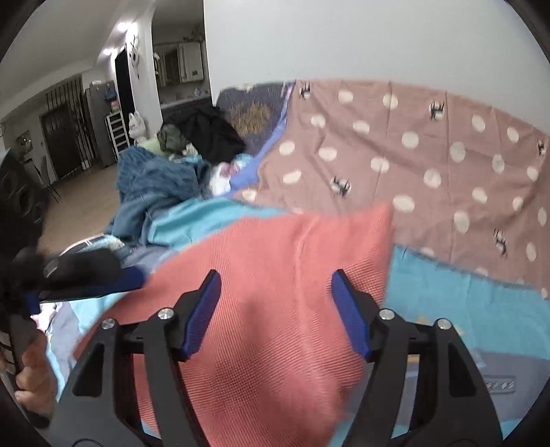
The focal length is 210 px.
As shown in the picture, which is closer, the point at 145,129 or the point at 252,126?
the point at 252,126

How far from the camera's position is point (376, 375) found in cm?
4.5

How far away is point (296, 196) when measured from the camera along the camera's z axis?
668mm

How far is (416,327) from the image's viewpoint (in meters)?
0.066

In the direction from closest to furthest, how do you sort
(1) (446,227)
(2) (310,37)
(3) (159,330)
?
(3) (159,330) → (1) (446,227) → (2) (310,37)

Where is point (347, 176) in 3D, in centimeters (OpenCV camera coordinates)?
(23.4, -13.5, 65.7)

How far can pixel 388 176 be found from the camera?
2.009 ft

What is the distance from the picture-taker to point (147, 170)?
2.272ft

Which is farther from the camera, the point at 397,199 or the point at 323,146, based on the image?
the point at 323,146

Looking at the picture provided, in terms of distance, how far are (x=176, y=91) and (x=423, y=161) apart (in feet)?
11.346

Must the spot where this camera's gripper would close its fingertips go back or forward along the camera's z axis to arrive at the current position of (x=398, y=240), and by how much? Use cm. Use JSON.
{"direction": "forward", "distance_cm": 34.1}

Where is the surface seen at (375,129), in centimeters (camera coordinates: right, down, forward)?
(38.4, -33.8, 69.5)

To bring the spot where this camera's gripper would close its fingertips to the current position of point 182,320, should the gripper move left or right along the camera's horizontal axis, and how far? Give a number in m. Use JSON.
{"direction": "left", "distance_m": 0.039}

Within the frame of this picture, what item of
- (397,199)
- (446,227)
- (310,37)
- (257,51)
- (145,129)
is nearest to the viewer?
(446,227)

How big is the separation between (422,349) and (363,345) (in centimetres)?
2.8

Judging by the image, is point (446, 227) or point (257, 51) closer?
point (446, 227)

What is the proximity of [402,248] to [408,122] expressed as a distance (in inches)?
19.92

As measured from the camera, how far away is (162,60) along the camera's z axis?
7.330 ft

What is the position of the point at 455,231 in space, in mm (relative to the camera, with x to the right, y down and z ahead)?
(498, 38, 428)

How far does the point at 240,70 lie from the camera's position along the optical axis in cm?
113.5

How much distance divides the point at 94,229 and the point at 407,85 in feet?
8.532

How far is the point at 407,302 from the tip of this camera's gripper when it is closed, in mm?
381

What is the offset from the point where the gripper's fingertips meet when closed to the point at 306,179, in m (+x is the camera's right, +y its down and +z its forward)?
(0.104, -0.167, 0.579)

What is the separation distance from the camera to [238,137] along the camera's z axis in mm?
965

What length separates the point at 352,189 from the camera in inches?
24.03

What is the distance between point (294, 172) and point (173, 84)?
3.167 metres

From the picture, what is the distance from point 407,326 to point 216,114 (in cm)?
112.5
